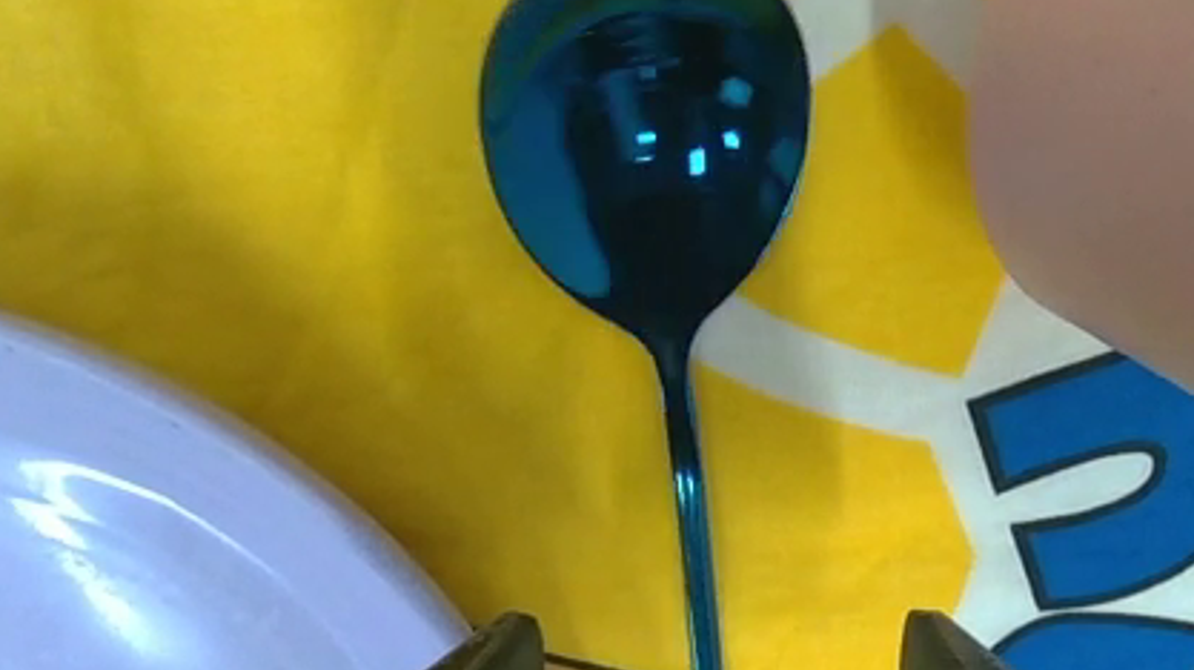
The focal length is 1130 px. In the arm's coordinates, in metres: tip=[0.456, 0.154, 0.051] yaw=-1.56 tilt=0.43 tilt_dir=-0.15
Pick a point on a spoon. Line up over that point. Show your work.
Spoon: at (648, 75)
Going straight down, the gripper lands at: (709, 542)
Gap right in the image ≈ -0.007 m
Gap up in the image ≈ 0.070 m
Image right, in the arm's axes = (cos(yaw), sin(yaw)) = (cos(-1.56), sin(-1.56)) = (0.011, -1.000)
Image up, in the arm's axes = (-sin(yaw), cos(yaw)) = (1.000, 0.011)
Move = gap right * image right + gap up * image up = -0.007 * (0.011, -1.000) + 0.070 * (1.000, 0.011) = (0.070, 0.008) m
Target = tip + move = (0.456, 0.154) + (0.070, 0.008) = (0.526, 0.162) m
Distance to move = sqrt(0.070^2 + 0.008^2) = 0.070 m
Lined up before the move (within 0.02 m)? 0.070 >= 0.02, so no
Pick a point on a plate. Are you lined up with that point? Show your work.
Plate: at (55, 528)
Going straight down, the gripper lands at: (709, 542)
Gap right in the image ≈ -0.095 m
Gap up in the image ≈ 0.006 m
Image right, in the arm's axes = (cos(yaw), sin(yaw)) = (cos(-1.56), sin(-1.56)) = (0.011, -1.000)
Image up, in the arm's axes = (-sin(yaw), cos(yaw)) = (1.000, 0.011)
Move = gap right * image right + gap up * image up = -0.095 * (0.011, -1.000) + 0.006 * (1.000, 0.011) = (0.005, 0.095) m
Target = tip + move = (0.456, 0.154) + (0.005, 0.095) = (0.461, 0.249) m
Distance to move = sqrt(0.005^2 + 0.095^2) = 0.095 m
Lined up (within 0.02 m)? 0.095 >= 0.02, so no
